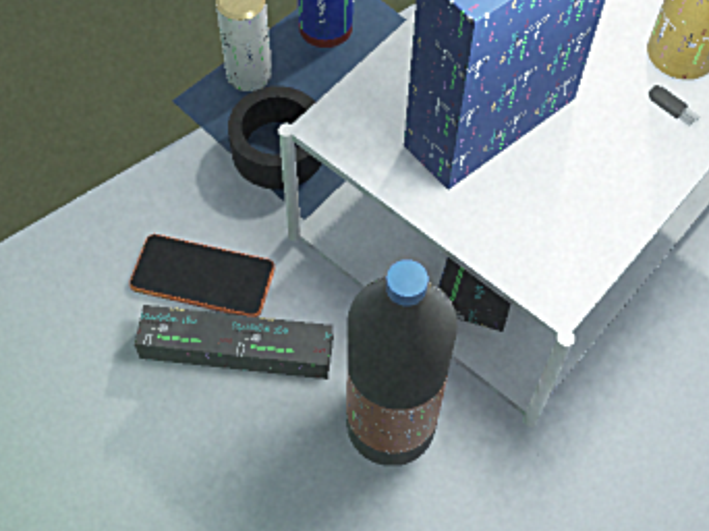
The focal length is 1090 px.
which one closer to camera, the surface at (212, 247) or the box seen at (508, 28)?
A. the box seen at (508, 28)
B. the surface at (212, 247)
A.

Check which of the surface at (459, 260) and the can seen at (245, 36) is farther from the camera.
A. the surface at (459, 260)
B. the can seen at (245, 36)
B.

Depth to the surface at (353, 96), please.
A. 567 millimetres
B. 1018 millimetres
B.

Report the depth value at the surface at (388, 235).
A. 416 millimetres
B. 1164 millimetres
C. 696 millimetres
B.

I'd like the distance from the camera to the surface at (674, 233).
A. 607 millimetres
B. 1169 millimetres
B.

Quick one: depth of the surface at (150, 349)?
A. 2089 millimetres
B. 1082 millimetres
B.

